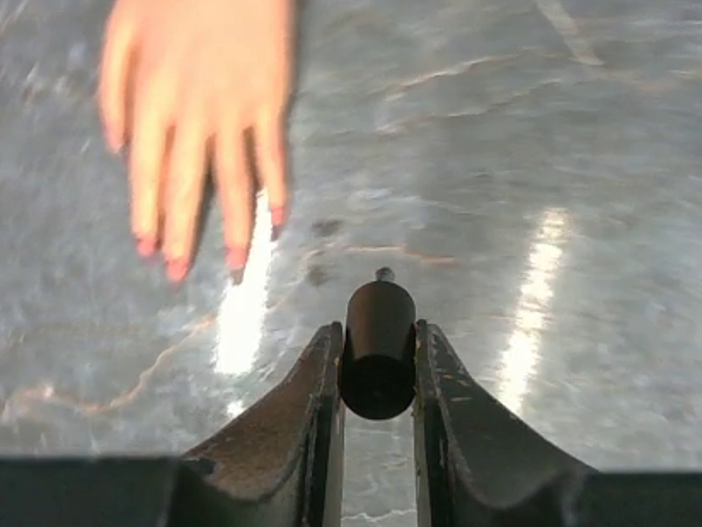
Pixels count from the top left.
what depth is the spot at column 356, row 428 at -> The camera is 14.6 inches from the spot at column 356, row 428.
Can you tell me whether the spot at column 181, row 101 or the spot at column 63, row 214 is closer to the camera? -> Pretty sure it's the spot at column 181, row 101.
Where along the depth axis is the spot at column 406, row 38, counting from the camera? -> Looks like 12.9 inches.
Less than 8.1 inches between the lens and the spot at column 457, row 171? Write 1 for yes and 0 for no. -> 0
Compute the norm of the vector from the spot at column 181, row 101 to the spot at column 356, row 428. -> My estimate is 7.7 inches.
depth of the spot at column 26, row 103 -> It's about 13.4 inches away.
the depth at the spot at column 161, row 374? -> Maybe 14.5 inches.
